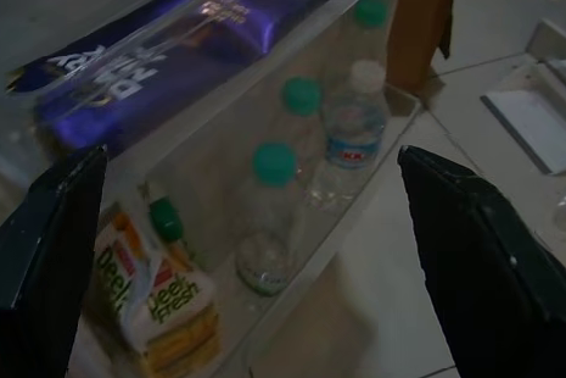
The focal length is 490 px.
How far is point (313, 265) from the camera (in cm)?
46.0
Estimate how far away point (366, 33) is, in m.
0.47
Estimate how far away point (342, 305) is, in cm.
80.8
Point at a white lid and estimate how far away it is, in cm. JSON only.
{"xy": [366, 72], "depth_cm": 42.1}
